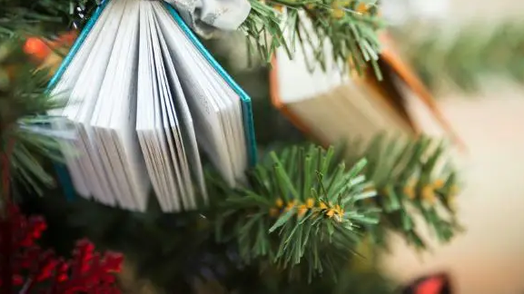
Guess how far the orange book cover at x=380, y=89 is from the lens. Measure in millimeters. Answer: Approximately 307 mm.
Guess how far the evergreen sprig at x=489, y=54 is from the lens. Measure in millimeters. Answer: Approximately 405 mm.
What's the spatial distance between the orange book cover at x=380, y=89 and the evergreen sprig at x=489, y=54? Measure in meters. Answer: About 0.113 m apart.
